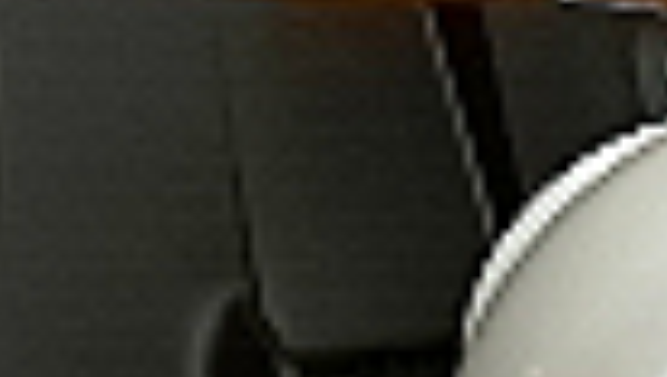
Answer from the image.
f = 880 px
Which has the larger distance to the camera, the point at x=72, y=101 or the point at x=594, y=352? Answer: The point at x=72, y=101
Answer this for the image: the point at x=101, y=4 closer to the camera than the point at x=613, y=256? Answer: Nope
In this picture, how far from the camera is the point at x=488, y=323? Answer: 6.0 inches
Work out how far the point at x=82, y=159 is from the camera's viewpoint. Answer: 17.4 inches
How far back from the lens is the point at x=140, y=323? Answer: 16.9 inches
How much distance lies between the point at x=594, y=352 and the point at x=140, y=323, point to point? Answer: 13.4 inches
